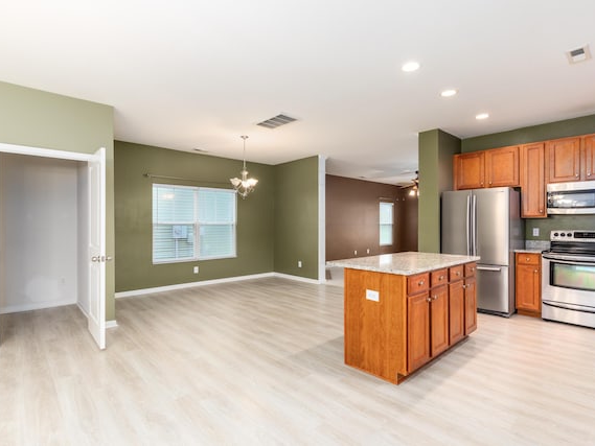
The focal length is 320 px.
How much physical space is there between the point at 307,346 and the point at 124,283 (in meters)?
3.97

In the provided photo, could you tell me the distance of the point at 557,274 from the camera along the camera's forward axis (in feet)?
13.1

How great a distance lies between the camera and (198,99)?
12.7ft

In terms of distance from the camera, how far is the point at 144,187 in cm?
603

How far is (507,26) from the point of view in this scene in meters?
2.36

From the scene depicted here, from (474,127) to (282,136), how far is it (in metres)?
2.97

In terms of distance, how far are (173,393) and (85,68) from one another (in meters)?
3.01

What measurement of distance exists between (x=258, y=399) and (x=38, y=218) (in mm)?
4618

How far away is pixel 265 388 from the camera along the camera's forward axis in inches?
100

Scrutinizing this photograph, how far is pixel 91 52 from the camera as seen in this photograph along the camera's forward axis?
2.85 metres

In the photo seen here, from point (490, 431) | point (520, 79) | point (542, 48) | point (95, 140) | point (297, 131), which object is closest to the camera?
point (490, 431)

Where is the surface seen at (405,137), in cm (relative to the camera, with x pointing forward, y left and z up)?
(545, -184, 146)

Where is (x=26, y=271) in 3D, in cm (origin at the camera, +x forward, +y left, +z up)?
(488, 396, -70)

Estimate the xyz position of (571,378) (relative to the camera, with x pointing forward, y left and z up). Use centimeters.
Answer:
(256, -223, -127)

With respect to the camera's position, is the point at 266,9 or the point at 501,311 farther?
the point at 501,311

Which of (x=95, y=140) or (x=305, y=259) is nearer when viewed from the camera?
(x=95, y=140)

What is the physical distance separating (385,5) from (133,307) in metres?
5.06

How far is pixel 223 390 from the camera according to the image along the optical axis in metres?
2.53

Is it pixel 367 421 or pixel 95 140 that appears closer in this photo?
pixel 367 421

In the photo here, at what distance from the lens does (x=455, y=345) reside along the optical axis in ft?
10.8

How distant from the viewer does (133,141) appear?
5.83 m

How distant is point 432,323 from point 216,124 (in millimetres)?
3881

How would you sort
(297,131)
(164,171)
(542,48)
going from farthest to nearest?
(164,171)
(297,131)
(542,48)
